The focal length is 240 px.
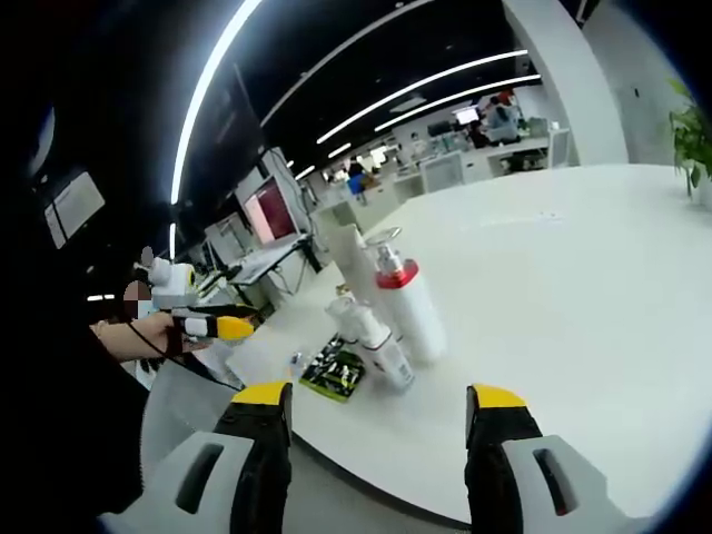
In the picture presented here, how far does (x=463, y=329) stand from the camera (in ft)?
0.975

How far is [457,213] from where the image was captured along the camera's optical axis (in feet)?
2.360

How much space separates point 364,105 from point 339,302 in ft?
17.009

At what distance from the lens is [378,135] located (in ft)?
15.816

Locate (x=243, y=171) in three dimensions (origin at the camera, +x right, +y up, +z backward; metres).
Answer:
(-0.431, 0.358, -0.650)

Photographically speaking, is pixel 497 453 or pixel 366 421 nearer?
pixel 497 453

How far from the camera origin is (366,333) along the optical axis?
0.716 ft

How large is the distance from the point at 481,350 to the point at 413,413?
10.9cm

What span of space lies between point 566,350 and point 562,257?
0.202 m

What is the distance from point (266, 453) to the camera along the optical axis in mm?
55

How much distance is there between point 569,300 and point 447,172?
72.06 inches

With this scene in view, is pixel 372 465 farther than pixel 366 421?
No

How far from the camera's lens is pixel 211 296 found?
153.8 centimetres

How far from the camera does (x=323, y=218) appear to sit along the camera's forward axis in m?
3.691

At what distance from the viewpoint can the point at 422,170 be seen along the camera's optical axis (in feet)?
5.544

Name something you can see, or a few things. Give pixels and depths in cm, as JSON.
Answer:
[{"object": "pouch", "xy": [334, 374], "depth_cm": 32.4}, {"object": "pump bottle", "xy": [403, 299], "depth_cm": 22.8}, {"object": "smaller white bottle", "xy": [373, 339], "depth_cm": 21.9}]

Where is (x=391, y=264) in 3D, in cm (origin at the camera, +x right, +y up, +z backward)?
(1.9, 1.3, -22.3)

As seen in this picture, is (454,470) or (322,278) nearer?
(454,470)
